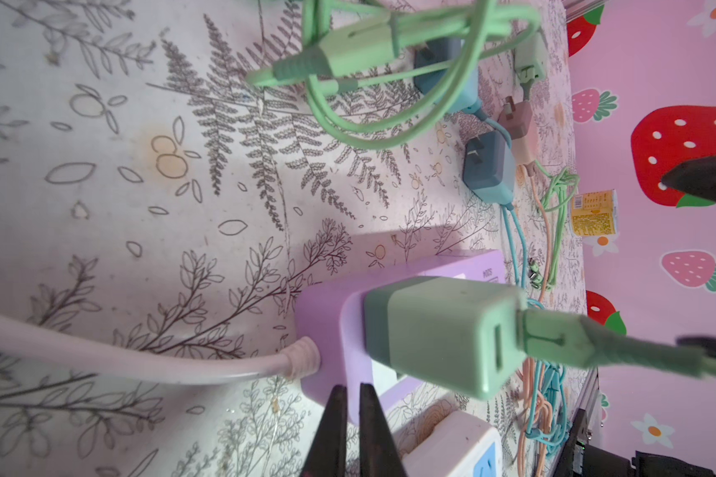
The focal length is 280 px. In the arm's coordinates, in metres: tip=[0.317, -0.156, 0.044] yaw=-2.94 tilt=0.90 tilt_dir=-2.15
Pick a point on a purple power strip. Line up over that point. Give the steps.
Purple power strip: pixel (329, 314)
Going straight down, the gripper lands at: (314, 382)
Error right in the picture ≈ -0.002 m
Error up in the picture ≈ 0.026 m
Picture right, in the arm's axes = (cos(yaw), sin(yaw)) = (cos(-2.94), sin(-2.94)) = (-0.980, -0.200)
Picture up, in the arm's axes = (-sin(yaw), cos(yaw)) = (0.200, -0.980)
Move = error right · picture right + error up · picture up = -0.002 · (-0.980, -0.200) + 0.026 · (0.200, -0.980) = (0.007, -0.025) m
New position = tip + move = (0.317, -0.156) + (0.007, -0.025) = (0.324, -0.181) m
Length of the move = √(0.007² + (-0.025)²) = 0.026 m
Lined up to begin with (within 0.02 m)? 0.026 ≥ 0.02, so no
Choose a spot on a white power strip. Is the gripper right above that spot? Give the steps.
White power strip: pixel (460, 451)
Going straight down, the gripper lands at: (314, 382)
Error right in the picture ≈ 0.101 m
Error up in the picture ≈ -0.058 m
Picture right, in the arm's axes = (cos(yaw), sin(yaw)) = (cos(-2.94), sin(-2.94)) = (-0.980, -0.200)
Picture up, in the arm's axes = (-sin(yaw), cos(yaw)) = (0.200, -0.980)
Move = error right · picture right + error up · picture up = 0.101 · (-0.980, -0.200) + (-0.058) · (0.200, -0.980) = (-0.111, 0.037) m
New position = tip + move = (0.317, -0.156) + (-0.111, 0.037) = (0.206, -0.119) m
Length of the move = √((-0.111)² + 0.037²) = 0.117 m
Lined up (within 0.02 m)? 0.117 ≥ 0.02, so no
